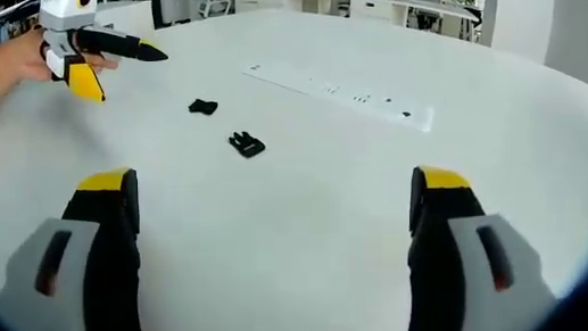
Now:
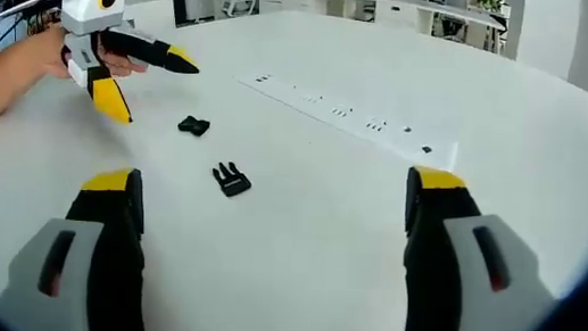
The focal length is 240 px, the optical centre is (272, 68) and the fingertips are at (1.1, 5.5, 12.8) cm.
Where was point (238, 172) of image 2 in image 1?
[252, 138]
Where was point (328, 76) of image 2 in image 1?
[315, 63]
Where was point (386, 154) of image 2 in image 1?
[373, 118]
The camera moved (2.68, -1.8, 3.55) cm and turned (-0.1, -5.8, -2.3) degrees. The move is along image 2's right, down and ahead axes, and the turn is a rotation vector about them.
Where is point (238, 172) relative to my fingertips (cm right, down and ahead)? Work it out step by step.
Match in image 1: (252, 138)
Lens distortion: small
Without the rotation = (252, 138) rotated by (0.1, 5.8, 2.3) degrees = (274, 137)
Shift in x = 274 − 238 = 36 px
Pixels from centre = 274 − 272 = 2 px
Depth = (focal length × move right − pixels from centre × move ahead) / shift = (240 × 2.68 − 2 × 3.55) / 36 = (643.2 − 7.1) / 36 = 636.1 / 36 = 17.7 cm
Right of the camera ≈ -2.7 cm
Down from the camera ≈ 8.3 cm
Offset = (right, down, depth) − fingertips = (-2.7, 8.3, 17.7) − (1.1, 5.5, 12.8) = (-3.8, 2.8, 4.9) cm
Between the fingers? no
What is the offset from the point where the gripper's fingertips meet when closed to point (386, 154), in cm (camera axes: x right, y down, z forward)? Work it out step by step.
Match in image 1: (373, 118)
Lens distortion: too large to triangulate
Depth ≈ 18.4 cm
Right of the camera ≈ 10.0 cm
Down from the camera ≈ 7.5 cm
Offset = (right, down, depth) − fingertips = (10.0, 7.5, 18.4) − (1.1, 5.5, 12.8) = (8.9, 2.0, 5.6) cm
Between the fingers? no
